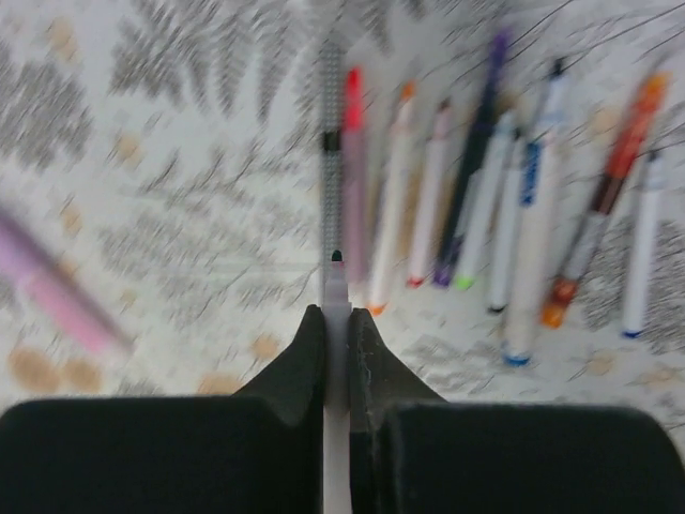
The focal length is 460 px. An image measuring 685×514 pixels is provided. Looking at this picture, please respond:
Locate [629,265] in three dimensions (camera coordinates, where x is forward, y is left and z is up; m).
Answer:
(0.207, -0.130, -0.004)

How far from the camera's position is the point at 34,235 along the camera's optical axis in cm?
27.7

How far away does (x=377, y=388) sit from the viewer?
0.270ft

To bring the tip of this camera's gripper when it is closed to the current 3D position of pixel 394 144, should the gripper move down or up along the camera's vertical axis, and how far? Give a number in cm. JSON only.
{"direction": "up", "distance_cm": 7.1}

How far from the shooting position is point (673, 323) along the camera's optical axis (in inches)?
8.47

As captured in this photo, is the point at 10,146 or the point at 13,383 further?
the point at 13,383

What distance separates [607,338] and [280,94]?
196mm

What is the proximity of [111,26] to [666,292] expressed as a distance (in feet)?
0.947

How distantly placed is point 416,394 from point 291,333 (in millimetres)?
189

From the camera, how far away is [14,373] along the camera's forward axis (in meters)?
0.326

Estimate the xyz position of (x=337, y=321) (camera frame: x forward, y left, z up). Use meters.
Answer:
(0.127, 0.001, -0.018)

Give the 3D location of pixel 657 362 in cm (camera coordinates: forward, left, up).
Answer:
(22.4, -15.4, -5.2)

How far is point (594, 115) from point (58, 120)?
26.1 centimetres

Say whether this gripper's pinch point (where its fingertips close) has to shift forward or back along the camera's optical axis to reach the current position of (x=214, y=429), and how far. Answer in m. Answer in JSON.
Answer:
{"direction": "back", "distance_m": 0.116}

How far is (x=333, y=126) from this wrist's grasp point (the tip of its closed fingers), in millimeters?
103

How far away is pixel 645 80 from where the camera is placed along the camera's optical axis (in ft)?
0.598

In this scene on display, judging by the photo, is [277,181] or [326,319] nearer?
[326,319]

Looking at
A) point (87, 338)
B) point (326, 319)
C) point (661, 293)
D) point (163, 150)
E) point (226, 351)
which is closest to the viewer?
point (326, 319)

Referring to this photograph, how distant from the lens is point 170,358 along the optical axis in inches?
11.39

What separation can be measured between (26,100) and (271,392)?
250 millimetres

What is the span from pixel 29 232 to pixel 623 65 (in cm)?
32.1

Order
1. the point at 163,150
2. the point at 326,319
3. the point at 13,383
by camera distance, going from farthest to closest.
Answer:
the point at 13,383 > the point at 163,150 > the point at 326,319

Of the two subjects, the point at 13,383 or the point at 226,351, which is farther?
the point at 13,383

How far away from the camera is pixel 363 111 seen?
0.208m

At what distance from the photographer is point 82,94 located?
0.236 m

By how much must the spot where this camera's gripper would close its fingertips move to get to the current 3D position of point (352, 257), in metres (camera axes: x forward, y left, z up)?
(0.079, -0.005, 0.020)

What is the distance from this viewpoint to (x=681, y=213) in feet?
0.648
